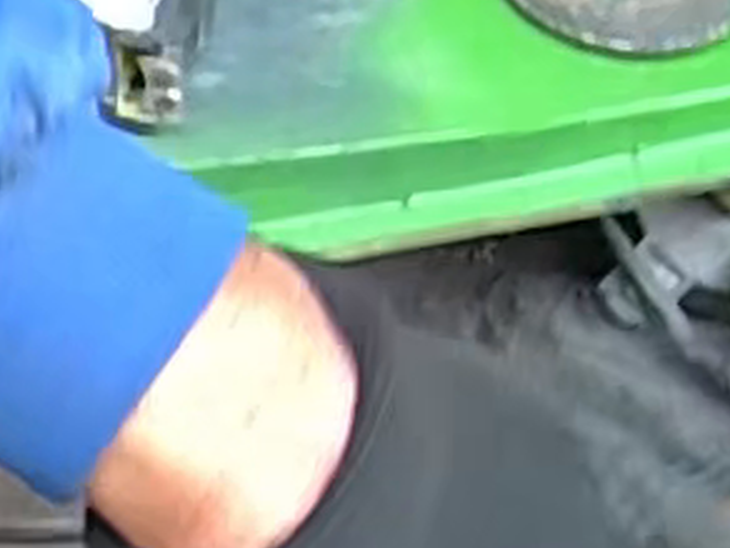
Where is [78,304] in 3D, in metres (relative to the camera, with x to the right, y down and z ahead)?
(-0.042, 0.004, 0.219)

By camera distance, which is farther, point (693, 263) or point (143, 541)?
point (693, 263)

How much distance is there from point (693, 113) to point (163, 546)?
297mm

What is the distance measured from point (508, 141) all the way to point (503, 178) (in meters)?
0.014

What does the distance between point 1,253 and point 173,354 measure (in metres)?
0.030

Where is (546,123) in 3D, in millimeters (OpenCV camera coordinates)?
(56, -46, 463)

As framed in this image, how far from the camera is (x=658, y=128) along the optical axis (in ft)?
1.577

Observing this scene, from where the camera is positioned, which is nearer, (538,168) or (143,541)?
(143,541)

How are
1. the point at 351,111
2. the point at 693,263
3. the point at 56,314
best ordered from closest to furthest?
the point at 56,314 → the point at 351,111 → the point at 693,263

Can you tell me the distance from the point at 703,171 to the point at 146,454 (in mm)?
295

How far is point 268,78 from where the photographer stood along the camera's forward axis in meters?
0.460

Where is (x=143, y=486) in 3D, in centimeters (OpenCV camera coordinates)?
(-3.4, 3.2, 22.9)

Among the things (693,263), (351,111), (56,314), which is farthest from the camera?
(693,263)

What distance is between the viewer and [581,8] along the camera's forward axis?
0.487 metres

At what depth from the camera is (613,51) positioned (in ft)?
1.581

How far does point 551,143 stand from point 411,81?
4.8 cm

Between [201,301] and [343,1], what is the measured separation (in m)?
0.278

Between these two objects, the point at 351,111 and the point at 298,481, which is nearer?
the point at 298,481

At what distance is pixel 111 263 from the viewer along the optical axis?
0.223 metres

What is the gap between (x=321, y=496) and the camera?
23.1cm

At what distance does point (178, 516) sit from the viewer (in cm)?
22.9

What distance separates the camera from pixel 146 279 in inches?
8.87

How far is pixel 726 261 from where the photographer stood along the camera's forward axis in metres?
0.558
